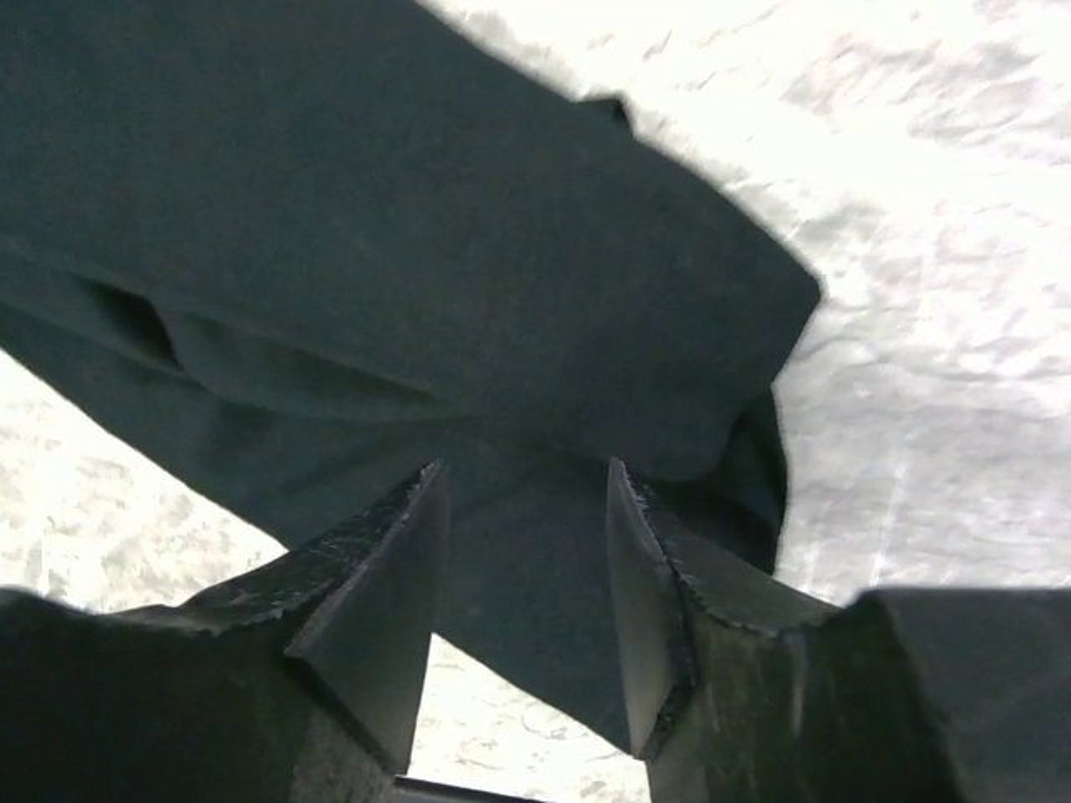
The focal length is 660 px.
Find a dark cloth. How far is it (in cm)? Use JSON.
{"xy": [322, 255], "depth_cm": 18.7}
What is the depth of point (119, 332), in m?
0.20
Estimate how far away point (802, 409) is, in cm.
21.2
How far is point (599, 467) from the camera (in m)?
0.22
